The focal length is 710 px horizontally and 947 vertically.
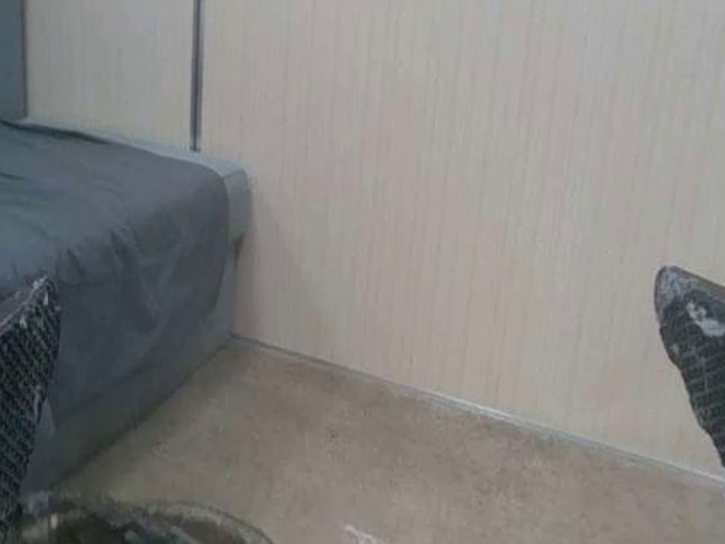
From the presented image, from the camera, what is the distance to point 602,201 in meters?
1.21

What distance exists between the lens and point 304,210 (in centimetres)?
137.9

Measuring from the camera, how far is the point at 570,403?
4.278 feet

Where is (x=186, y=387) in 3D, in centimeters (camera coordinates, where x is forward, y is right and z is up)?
(127.5, -32.4, -16.0)

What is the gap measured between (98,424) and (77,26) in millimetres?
741

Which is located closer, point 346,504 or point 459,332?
point 346,504

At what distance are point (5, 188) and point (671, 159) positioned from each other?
104.0 centimetres

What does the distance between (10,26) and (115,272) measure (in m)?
0.76

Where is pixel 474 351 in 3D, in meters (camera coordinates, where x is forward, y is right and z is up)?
(1.335, 0.203, -0.111)

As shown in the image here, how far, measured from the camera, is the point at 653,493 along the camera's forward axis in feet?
3.96

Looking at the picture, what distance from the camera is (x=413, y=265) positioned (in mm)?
1336

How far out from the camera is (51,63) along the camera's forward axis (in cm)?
150.5

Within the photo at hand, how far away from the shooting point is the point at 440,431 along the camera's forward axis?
4.174 feet

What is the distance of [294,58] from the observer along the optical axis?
4.356 ft

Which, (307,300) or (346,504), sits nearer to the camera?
(346,504)

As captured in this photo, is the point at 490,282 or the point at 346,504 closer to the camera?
the point at 346,504

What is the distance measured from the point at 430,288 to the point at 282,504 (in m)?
0.45

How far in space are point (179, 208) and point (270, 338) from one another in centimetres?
37.2

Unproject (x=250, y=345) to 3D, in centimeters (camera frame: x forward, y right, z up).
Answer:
(146.0, -23.5, -11.5)

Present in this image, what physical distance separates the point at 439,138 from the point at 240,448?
1.743 ft

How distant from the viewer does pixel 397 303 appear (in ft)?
4.46
